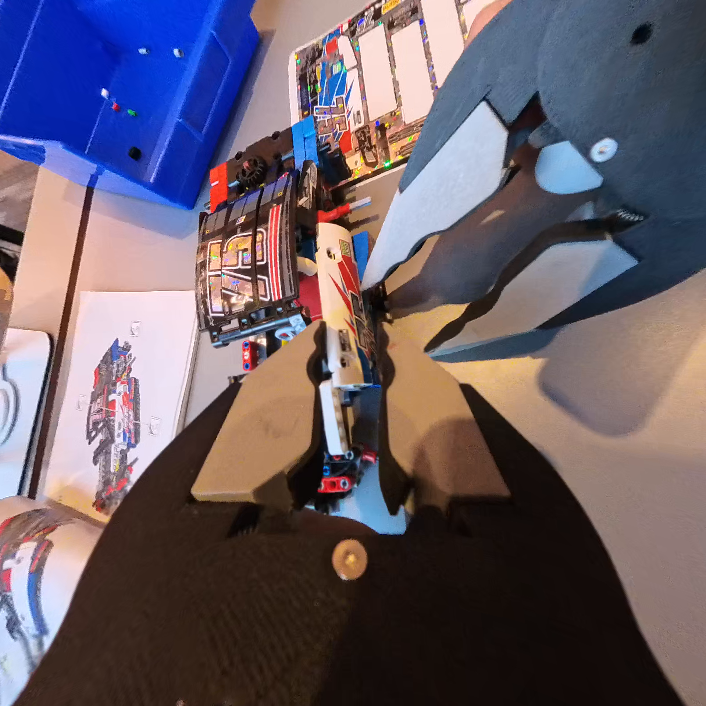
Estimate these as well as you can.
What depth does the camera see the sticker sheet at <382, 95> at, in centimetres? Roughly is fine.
22 cm from the camera.
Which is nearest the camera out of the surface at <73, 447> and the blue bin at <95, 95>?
The surface at <73, 447>.
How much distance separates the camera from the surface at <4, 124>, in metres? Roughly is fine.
The depth is 0.34 m.
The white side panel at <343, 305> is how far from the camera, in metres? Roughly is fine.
Close to 0.16 m.
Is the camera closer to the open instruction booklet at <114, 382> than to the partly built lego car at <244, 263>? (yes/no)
no
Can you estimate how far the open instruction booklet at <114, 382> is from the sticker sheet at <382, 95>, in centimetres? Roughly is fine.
About 36 cm, straight-line.
